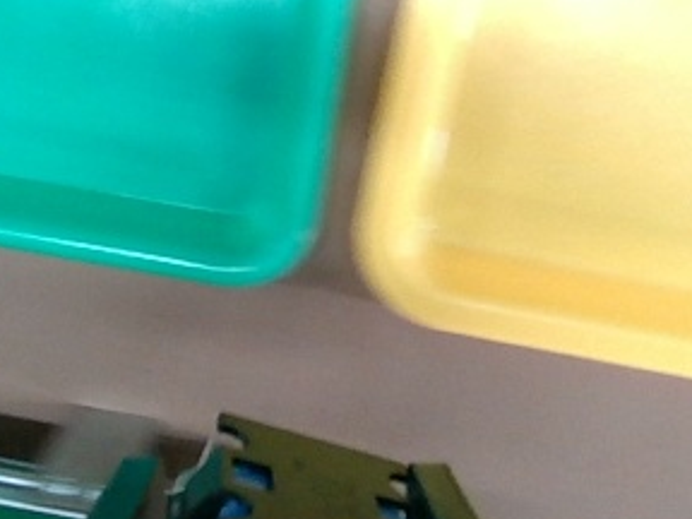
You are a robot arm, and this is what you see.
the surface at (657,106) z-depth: 0.34 m
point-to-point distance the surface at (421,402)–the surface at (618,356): 0.08 m
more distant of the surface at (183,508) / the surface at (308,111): The surface at (308,111)
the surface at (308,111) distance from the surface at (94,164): 0.09 m
